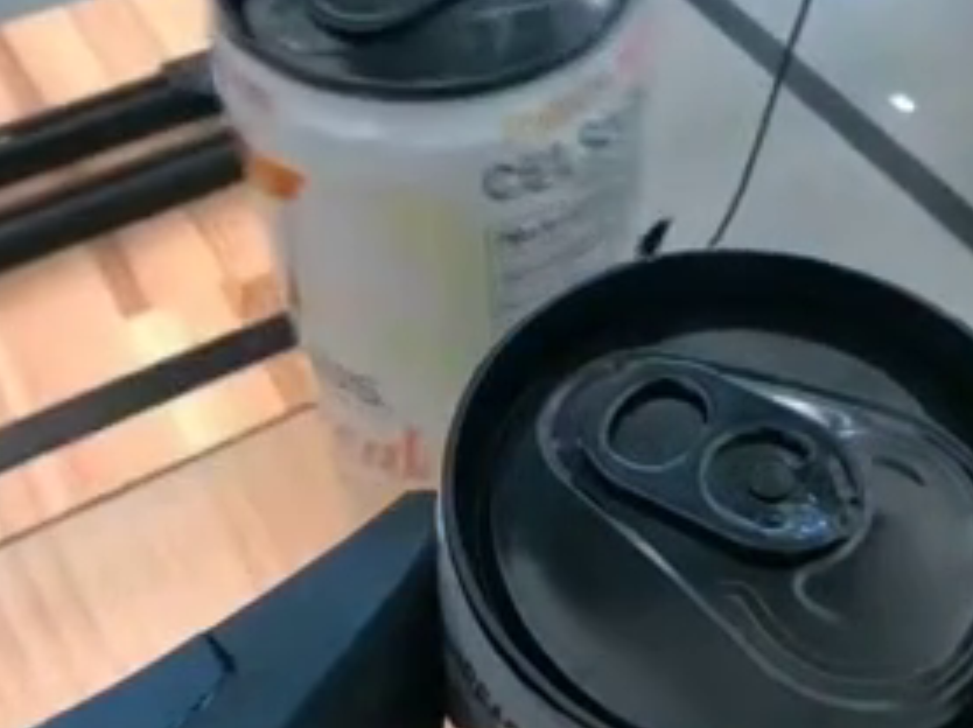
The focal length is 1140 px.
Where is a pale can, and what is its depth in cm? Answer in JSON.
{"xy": [425, 138], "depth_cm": 13.3}
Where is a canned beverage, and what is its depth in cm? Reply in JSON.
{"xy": [750, 582], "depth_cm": 9.2}
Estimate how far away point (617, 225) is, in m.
0.165
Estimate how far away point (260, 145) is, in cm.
14.1
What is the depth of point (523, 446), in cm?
9.9
